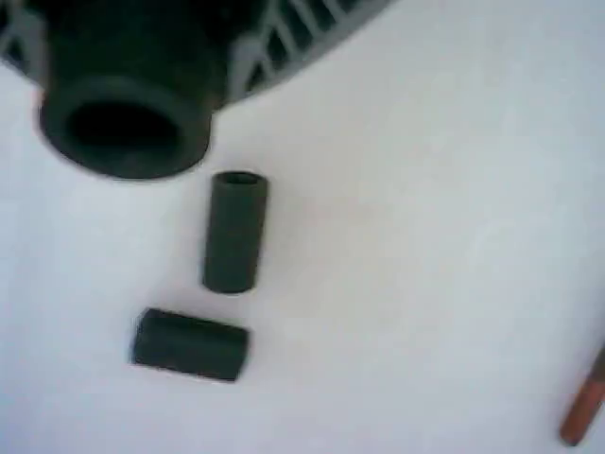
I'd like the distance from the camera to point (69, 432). approximately 10.9 inches
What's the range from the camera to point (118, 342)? approximately 11.6 inches
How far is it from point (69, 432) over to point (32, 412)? approximately 1.3 inches
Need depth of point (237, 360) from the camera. approximately 10.5 inches
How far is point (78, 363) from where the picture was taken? approximately 11.6 inches
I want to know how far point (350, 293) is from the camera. approximately 11.4 inches
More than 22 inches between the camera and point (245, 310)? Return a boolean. false
